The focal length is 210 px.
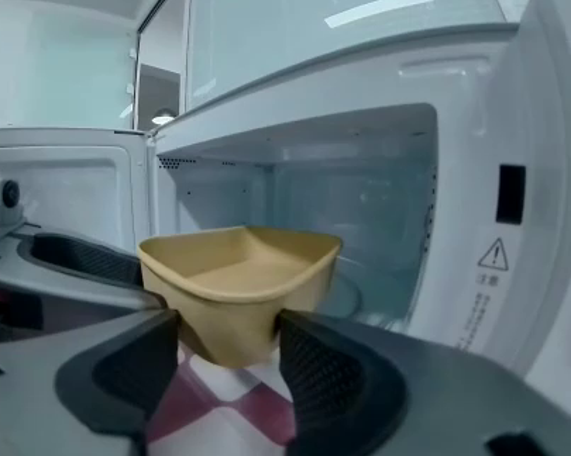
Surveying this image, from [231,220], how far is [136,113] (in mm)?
1617

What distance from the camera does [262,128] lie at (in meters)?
0.129

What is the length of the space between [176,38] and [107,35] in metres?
0.691

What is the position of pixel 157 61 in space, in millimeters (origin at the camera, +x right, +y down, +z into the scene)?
(-937, -1327, 1143)

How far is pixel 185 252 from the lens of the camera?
14.6cm

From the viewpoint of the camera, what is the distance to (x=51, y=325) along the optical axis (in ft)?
0.175

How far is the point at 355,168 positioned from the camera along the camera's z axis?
358 millimetres

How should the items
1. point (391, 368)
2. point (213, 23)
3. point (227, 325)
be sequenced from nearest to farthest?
point (391, 368)
point (227, 325)
point (213, 23)

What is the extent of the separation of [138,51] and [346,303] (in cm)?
218.5

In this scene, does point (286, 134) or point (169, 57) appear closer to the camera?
point (286, 134)

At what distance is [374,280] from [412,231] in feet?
0.314

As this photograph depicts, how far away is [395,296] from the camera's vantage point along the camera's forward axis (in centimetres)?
29.8

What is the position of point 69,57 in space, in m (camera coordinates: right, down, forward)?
(-1.502, -1.271, 0.708)

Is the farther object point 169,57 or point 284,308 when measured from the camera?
point 169,57

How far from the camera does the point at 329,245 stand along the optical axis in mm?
172

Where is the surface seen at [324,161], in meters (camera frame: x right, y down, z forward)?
(0.075, -0.121, 0.384)

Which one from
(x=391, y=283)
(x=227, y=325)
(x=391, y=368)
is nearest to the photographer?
(x=391, y=368)

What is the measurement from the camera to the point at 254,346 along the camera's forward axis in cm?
10.0

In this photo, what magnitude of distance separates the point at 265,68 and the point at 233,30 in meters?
0.259

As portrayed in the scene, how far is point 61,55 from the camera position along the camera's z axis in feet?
2.138

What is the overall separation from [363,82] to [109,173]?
0.270m

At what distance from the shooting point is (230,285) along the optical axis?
15.1cm

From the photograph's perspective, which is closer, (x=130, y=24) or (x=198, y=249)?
(x=198, y=249)
